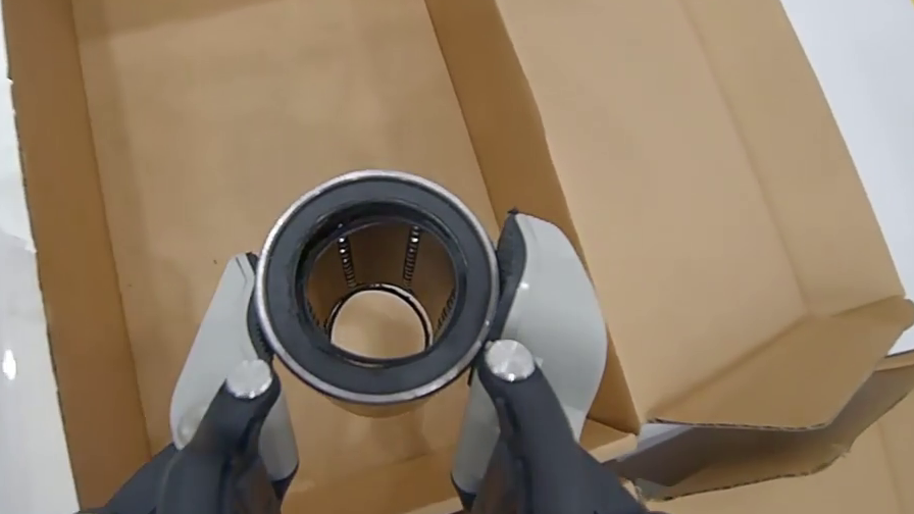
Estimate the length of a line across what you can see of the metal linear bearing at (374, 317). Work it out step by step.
Physical span ≈ 5.2 cm
Opposite edges: (368, 404), (386, 172)
Span in pixels = √((386 - 368)² + (404 - 172)²) = 233 px
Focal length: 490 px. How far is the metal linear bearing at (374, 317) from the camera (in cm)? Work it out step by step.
Depth = focal length × physical span / span in pixels = 490 × 5.2 / 233 = 10.9 cm
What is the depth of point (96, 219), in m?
0.243
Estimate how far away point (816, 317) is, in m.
0.294
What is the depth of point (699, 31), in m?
0.331
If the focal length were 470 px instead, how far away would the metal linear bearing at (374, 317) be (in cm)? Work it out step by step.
Depth = focal length × physical span / span in pixels = 470 × 5.2 / 233 = 10.5 cm
